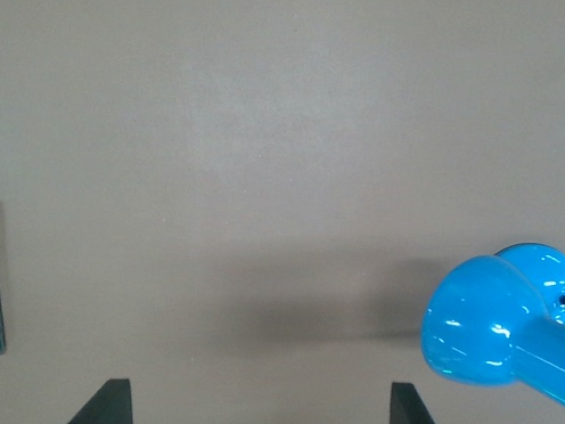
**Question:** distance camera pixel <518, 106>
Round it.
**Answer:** 55 cm

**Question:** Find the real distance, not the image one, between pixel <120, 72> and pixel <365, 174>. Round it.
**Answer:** 33 cm

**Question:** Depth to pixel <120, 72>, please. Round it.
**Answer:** 56 cm

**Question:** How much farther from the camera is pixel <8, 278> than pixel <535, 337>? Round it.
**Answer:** 27 cm

